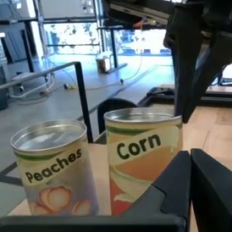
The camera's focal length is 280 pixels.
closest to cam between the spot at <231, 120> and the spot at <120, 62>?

spot at <231, 120>

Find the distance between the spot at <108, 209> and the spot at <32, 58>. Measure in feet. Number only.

14.4

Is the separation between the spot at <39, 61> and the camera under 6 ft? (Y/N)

N.

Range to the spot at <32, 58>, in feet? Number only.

14.5

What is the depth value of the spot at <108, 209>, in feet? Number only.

1.1

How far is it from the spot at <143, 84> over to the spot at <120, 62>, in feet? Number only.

3.5

